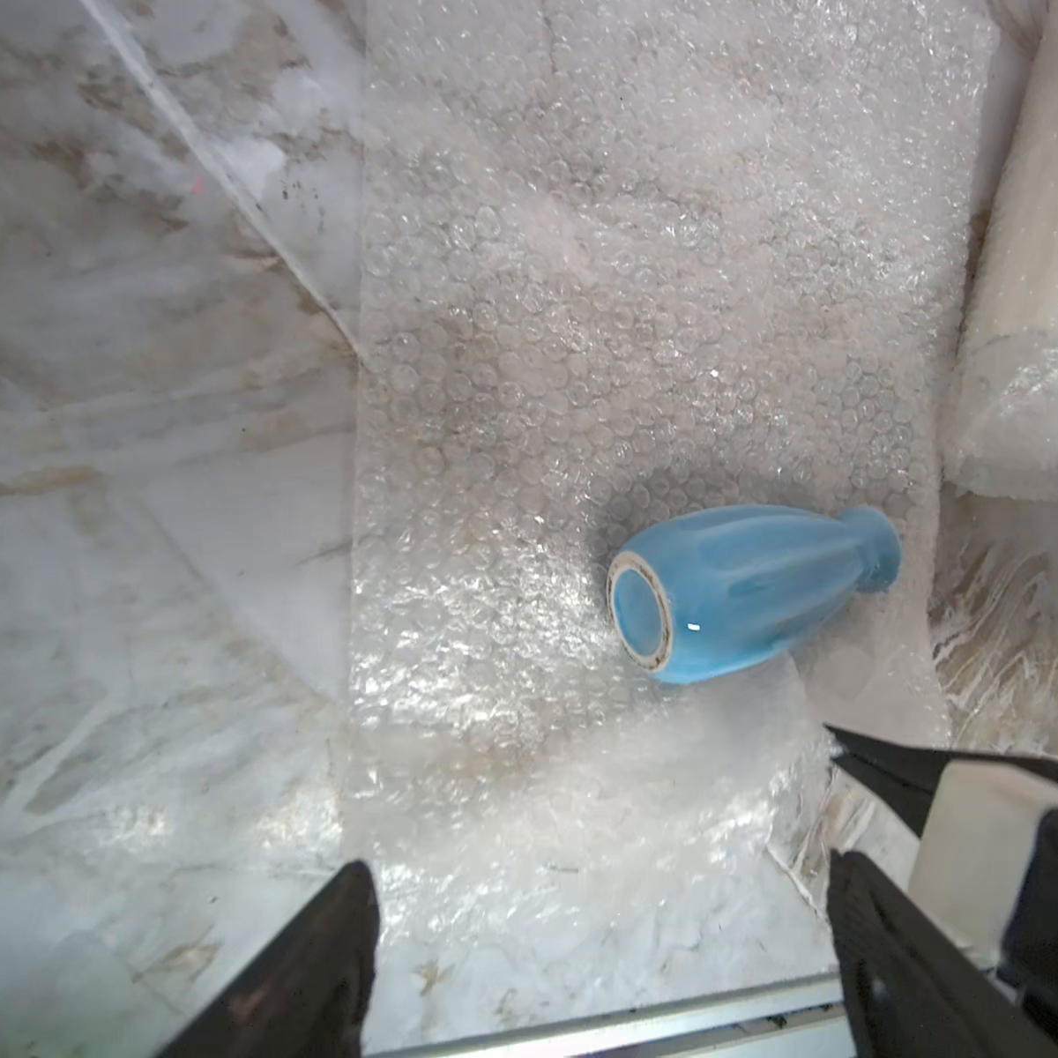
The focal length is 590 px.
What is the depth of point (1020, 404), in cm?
27.8
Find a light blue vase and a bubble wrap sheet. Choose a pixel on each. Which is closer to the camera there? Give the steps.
Light blue vase: at (728, 582), depth ≈ 20.3 cm
Bubble wrap sheet: at (663, 255), depth ≈ 24.8 cm
Depths: 20.3 < 24.8
Closer to the camera: light blue vase
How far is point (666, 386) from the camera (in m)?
0.250
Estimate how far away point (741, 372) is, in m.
0.266
